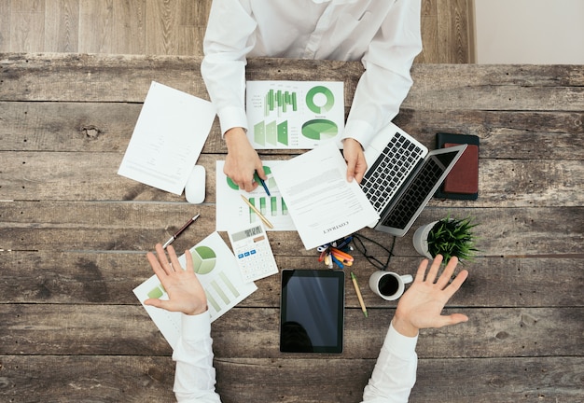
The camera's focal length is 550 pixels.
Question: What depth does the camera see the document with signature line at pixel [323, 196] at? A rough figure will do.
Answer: 1.6 meters.

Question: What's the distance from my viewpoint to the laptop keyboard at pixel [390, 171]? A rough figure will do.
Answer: Somewhere near 1.7 meters.

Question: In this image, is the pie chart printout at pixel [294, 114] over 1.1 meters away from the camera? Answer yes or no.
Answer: yes

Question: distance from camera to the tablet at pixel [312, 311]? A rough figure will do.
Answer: I'd estimate 1.6 meters.

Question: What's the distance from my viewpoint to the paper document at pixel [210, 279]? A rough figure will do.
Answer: Its depth is about 1.6 meters.

